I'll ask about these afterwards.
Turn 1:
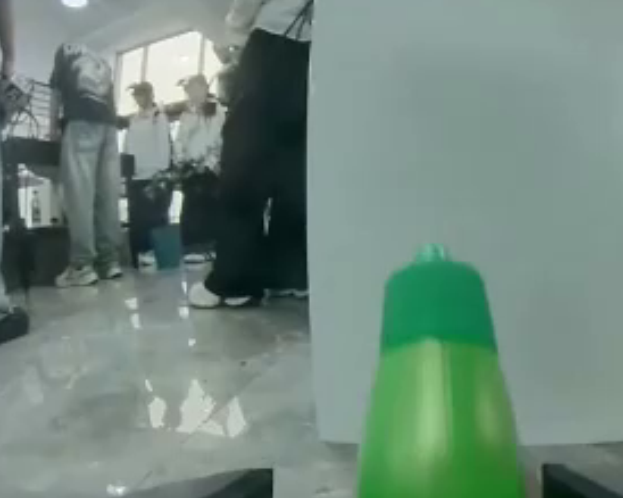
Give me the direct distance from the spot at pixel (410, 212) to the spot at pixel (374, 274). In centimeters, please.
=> roughly 7.4cm
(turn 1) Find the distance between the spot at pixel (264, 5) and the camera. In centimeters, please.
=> roughly 112.6cm
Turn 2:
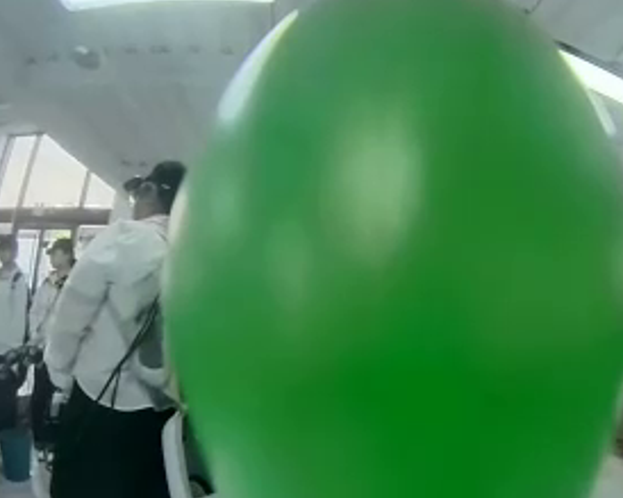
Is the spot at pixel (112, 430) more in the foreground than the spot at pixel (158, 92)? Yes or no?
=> yes
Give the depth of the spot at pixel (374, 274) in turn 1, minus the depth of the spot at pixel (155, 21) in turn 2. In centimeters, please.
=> -195.1cm
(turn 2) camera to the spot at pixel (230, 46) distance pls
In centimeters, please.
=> roughly 250.7cm
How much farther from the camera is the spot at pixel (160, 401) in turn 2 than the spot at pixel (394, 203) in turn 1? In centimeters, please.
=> 53.5cm
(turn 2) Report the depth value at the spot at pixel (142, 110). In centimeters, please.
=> roughly 334.0cm
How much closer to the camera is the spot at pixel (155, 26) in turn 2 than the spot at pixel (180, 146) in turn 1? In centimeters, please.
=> 86.5cm
